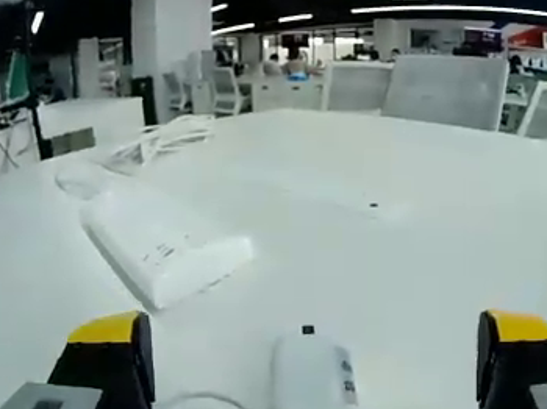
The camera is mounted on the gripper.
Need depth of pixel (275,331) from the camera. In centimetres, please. 19.6
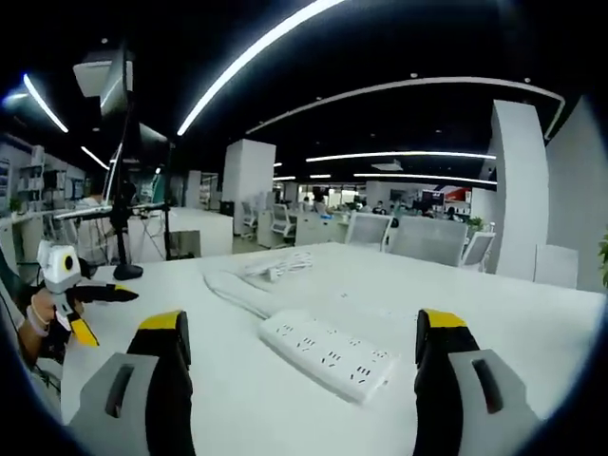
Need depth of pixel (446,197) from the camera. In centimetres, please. 363.8
